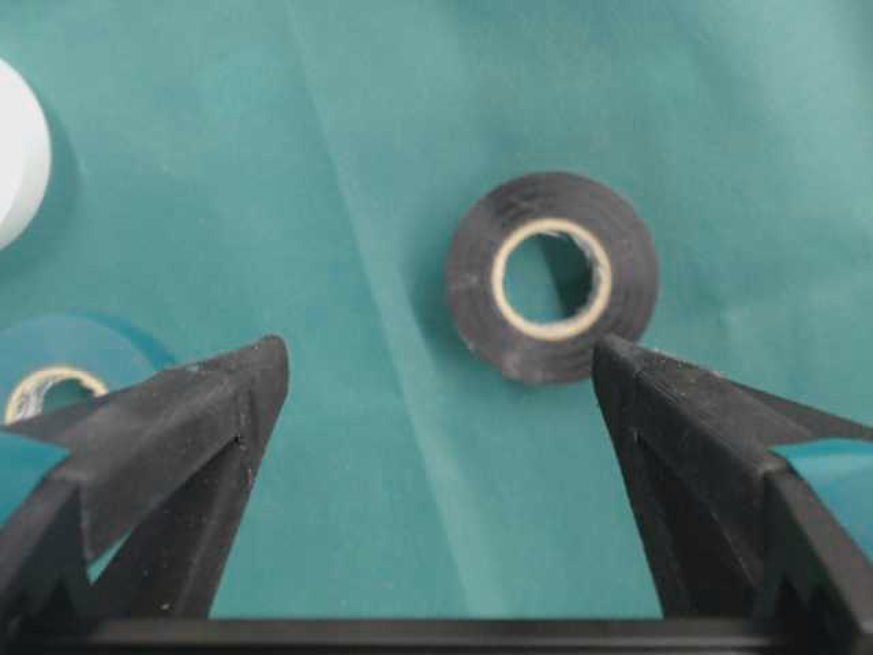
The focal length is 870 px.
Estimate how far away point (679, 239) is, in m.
0.290
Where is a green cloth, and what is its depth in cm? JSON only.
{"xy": [270, 164], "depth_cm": 29.5}
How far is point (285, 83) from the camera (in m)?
0.293
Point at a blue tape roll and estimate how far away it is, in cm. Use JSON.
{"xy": [101, 347], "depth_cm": 28.3}
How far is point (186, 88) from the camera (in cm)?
29.5
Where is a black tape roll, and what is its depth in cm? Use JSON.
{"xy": [540, 204], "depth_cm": 27.3}
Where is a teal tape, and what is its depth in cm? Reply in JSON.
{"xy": [835, 467], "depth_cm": 9.5}
